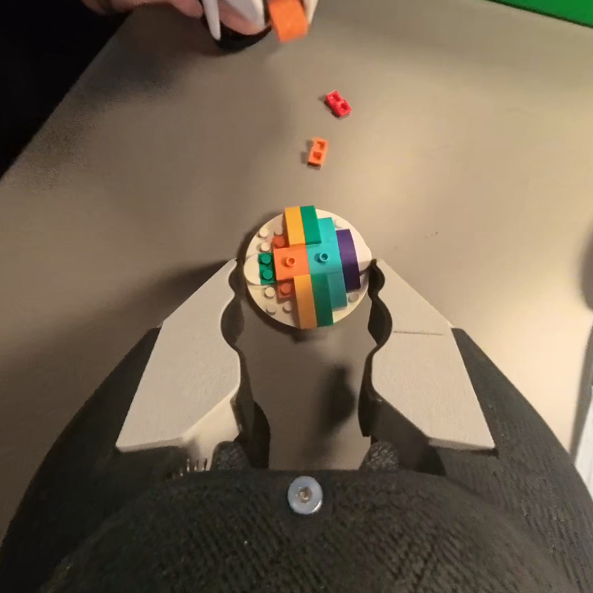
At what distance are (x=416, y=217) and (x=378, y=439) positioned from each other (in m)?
0.131

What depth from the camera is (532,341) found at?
14.9 centimetres

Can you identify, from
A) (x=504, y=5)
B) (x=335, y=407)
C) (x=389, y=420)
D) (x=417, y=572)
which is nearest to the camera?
(x=417, y=572)

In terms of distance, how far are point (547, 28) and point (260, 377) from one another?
0.315 meters

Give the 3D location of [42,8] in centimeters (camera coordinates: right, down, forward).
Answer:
(-16.7, -19.0, 19.8)

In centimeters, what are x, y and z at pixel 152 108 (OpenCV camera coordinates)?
(-8.7, -11.4, 18.1)

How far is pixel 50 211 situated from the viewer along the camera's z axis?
162 millimetres

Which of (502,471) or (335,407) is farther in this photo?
(335,407)

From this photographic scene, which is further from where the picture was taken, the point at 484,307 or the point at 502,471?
the point at 484,307

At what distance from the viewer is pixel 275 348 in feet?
0.481

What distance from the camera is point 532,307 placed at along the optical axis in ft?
0.503

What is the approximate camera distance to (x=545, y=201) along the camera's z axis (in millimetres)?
169

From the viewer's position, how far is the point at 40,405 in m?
0.139

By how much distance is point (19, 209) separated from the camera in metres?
0.162

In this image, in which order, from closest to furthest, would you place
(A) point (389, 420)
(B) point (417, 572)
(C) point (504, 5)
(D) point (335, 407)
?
(B) point (417, 572) → (A) point (389, 420) → (D) point (335, 407) → (C) point (504, 5)

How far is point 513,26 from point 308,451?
1.028 ft

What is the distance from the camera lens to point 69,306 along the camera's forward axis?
15.0cm

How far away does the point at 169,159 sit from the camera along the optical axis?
0.172 m

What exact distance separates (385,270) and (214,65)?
0.179 meters

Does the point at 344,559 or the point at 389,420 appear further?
the point at 389,420

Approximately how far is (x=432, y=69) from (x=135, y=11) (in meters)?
0.203

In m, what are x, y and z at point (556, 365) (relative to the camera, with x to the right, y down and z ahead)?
(0.131, 0.035, 0.146)

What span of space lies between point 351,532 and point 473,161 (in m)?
0.202
